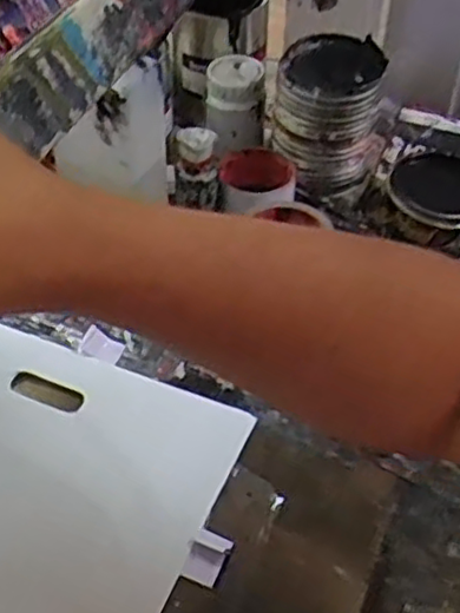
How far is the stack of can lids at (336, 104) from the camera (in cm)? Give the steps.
Endpoints: (342, 33), (313, 195)
Actual span ~ 17.1 cm
Apparent span = sqrt((342 - 313)**2 + (195 - 33)**2) = 165 px
Focal length ~ 780 px
Distance from the camera = focal length * actual span / apparent span = 780 * 17.1 / 165 = 80.8 cm
